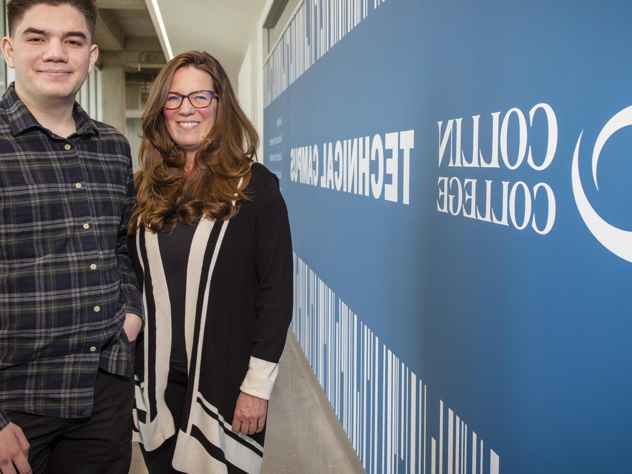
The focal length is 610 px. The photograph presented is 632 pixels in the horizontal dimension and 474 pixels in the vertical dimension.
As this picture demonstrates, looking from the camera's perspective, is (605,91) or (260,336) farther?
(260,336)

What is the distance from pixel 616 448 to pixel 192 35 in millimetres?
11329

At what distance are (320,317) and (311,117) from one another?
129 cm

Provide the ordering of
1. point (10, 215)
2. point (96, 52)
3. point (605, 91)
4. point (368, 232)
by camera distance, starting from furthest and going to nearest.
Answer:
point (368, 232)
point (96, 52)
point (10, 215)
point (605, 91)

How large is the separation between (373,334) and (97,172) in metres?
1.42

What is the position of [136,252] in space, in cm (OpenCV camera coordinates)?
(-48, 4, 164)

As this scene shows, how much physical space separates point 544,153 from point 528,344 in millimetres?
400

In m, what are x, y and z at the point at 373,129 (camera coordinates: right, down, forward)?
(0.23, -0.43, 2.44)

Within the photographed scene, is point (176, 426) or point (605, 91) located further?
point (176, 426)

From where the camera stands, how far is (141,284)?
64.6 inches

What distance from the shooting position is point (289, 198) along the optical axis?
5.41m

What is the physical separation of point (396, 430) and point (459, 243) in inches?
35.9

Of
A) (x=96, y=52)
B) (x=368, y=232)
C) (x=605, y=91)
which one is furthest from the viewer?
(x=368, y=232)

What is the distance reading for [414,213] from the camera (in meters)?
1.93

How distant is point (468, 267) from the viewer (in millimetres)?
1538

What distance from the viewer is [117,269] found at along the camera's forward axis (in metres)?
1.52

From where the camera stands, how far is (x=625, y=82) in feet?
3.14

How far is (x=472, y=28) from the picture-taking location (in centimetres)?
151

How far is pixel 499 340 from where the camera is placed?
4.56ft

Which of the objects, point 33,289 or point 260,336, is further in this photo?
point 260,336

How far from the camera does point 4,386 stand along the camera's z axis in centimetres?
128

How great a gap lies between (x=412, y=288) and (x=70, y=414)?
109 cm

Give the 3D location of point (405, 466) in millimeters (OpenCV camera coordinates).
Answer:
(302, 772, 2083)
